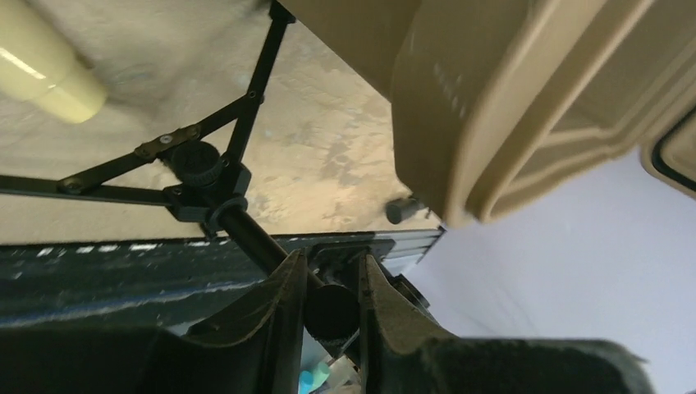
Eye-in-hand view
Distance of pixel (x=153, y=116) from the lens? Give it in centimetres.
Approximately 20.3 centimetres.
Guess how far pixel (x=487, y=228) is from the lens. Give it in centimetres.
Its depth is about 70.7 centimetres.
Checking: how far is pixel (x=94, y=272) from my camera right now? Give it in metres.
The camera is 0.248 metres from pixel (x=94, y=272).
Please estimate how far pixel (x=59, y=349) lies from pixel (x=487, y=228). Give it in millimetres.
Estimated: 738 millimetres.
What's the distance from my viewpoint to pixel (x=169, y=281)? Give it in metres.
I'd say 0.303 metres.
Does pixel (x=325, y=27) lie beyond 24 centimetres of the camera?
no
